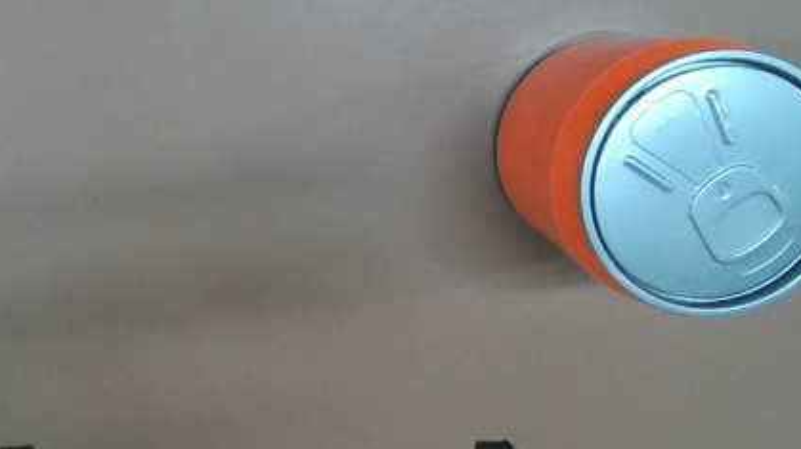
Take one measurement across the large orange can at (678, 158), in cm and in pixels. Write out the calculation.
Physical size ≈ 16.6 cm
Edges: (629, 295), (722, 38)
Size in pixels = √((722 - 629)² + (295 - 38)²) = 273 px
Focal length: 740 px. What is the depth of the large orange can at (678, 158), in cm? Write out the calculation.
Distance from the camera = focal length · physical size / size in pixels = 740 · 16.6 / 273 = 45.0 cm
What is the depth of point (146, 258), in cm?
67.5
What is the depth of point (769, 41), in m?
0.617
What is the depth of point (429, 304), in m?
0.673
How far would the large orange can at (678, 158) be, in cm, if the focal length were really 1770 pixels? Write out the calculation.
Distance from the camera = focal length · physical size / size in pixels = 1770 · 16.6 / 273 = 107.6 cm
